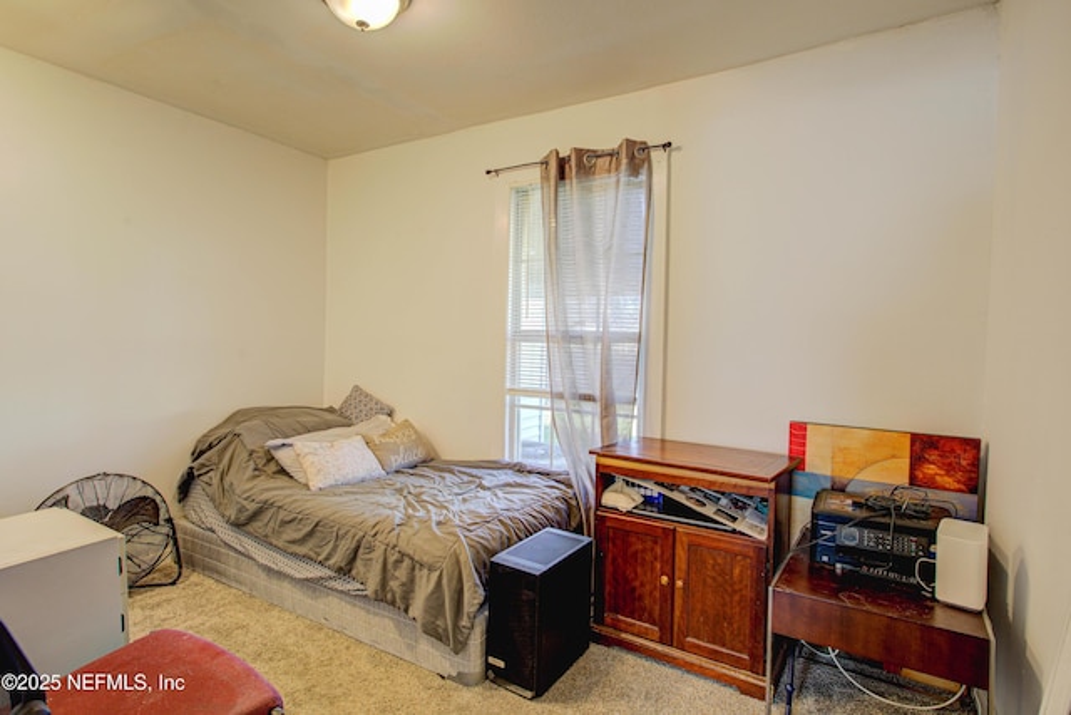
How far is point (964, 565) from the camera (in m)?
1.672
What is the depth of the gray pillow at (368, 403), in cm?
387.1
